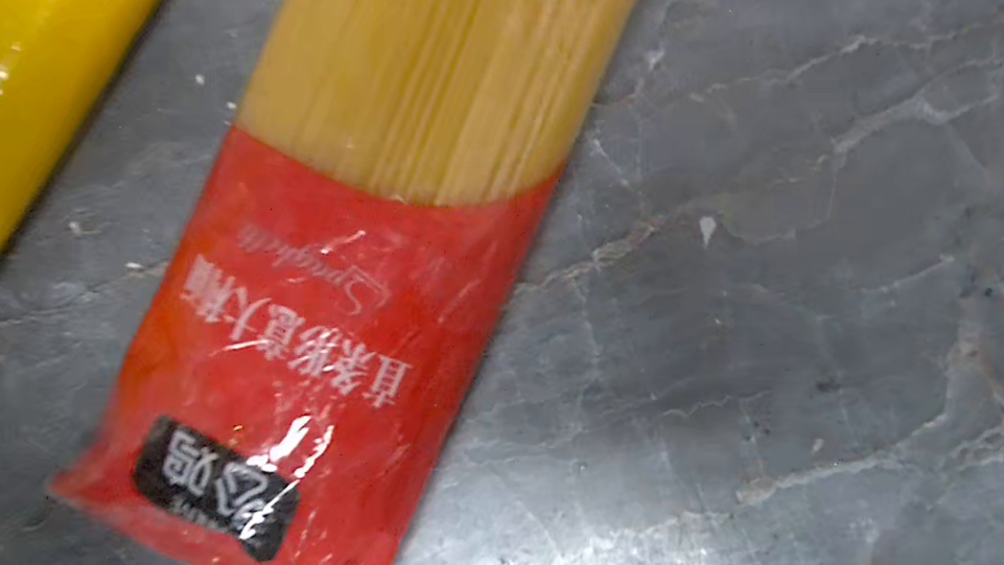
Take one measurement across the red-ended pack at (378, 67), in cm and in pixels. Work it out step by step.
True size ≈ 7.8 cm
Edge pixels: (274, 22), (570, 151)
Size in pixels = √((570 - 274)² + (151 - 22)²) = 323 px
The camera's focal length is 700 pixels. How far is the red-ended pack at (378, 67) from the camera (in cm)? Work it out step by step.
Depth = focal length · true size / size in pixels = 700 · 7.8 / 323 = 16.9 cm
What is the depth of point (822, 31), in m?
0.187
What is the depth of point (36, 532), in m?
0.201
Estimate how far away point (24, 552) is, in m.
0.201
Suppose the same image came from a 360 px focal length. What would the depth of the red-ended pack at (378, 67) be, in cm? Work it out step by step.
Depth = focal length · true size / size in pixels = 360 · 7.8 / 323 = 8.7 cm
